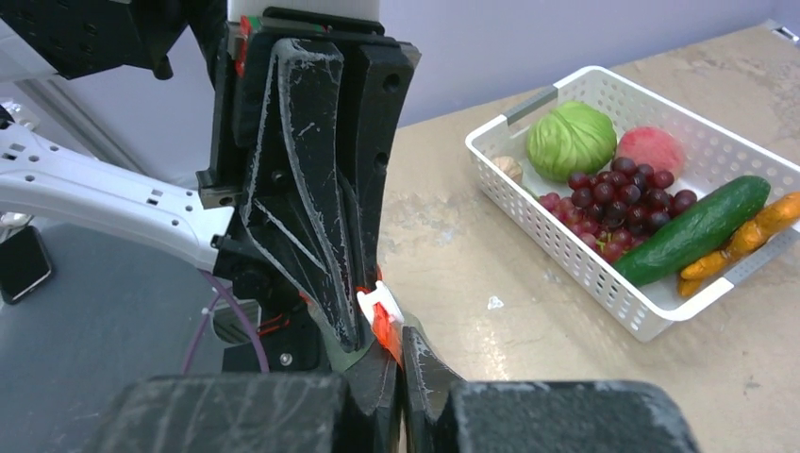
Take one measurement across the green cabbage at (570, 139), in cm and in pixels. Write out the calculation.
Actual size ≈ 9.6 cm
Endpoints: (528, 152), (612, 128)
Size in the image = √((612 - 528)² + (152 - 128)²) = 87 px
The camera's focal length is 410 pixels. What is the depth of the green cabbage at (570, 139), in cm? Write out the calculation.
Depth = focal length × actual size / size in the image = 410 × 9.6 / 87 = 45.2 cm
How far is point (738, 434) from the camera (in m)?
0.336
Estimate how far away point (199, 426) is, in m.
0.031
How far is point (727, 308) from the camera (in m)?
0.395
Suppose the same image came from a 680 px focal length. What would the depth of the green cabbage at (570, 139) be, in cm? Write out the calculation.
Depth = focal length × actual size / size in the image = 680 × 9.6 / 87 = 75.0 cm
